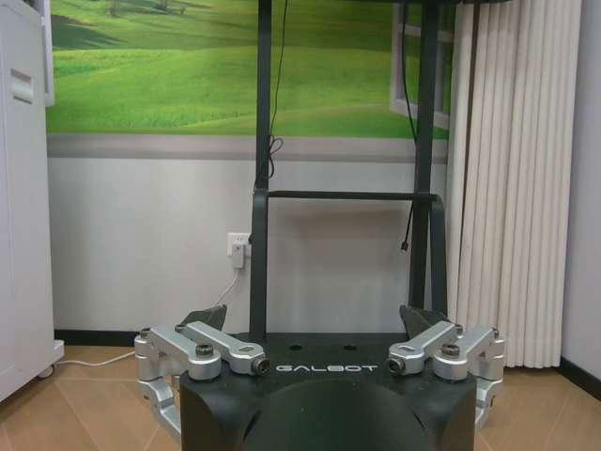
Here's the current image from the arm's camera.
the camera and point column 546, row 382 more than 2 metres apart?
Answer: no
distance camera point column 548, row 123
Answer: 1.126 metres
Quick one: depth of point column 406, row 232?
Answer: 1.313 metres
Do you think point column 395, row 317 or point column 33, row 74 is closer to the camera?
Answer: point column 33, row 74
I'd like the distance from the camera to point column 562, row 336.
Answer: 1.212 metres
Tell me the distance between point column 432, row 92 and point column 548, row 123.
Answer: 0.369 metres
